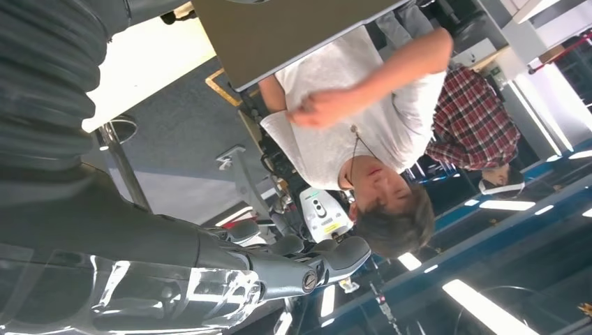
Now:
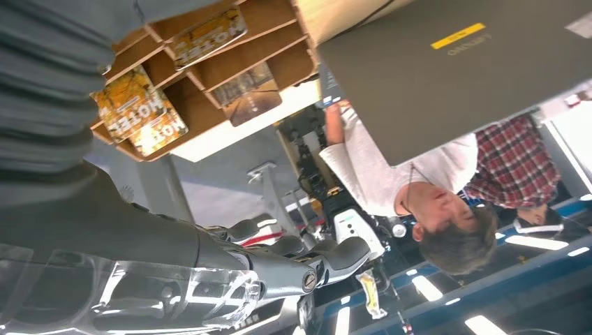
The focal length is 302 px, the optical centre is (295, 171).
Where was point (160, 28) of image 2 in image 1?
out of view
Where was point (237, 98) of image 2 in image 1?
out of view
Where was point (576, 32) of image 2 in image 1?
out of view
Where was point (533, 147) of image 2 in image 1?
[493, 107]
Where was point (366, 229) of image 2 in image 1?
[332, 205]
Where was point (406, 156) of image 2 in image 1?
[247, 75]
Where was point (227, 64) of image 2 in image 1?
out of view
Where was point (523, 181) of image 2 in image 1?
[486, 141]
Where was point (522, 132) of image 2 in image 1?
[482, 93]
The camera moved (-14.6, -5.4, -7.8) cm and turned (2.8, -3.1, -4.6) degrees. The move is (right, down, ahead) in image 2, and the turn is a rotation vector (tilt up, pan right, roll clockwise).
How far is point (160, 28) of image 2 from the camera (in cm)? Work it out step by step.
Same point in image 1: out of view, so can't triangulate
Estimated depth: about 20.6 cm
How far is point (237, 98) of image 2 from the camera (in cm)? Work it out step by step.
Same point in image 1: out of view, so can't triangulate
Estimated depth: about 26.2 cm
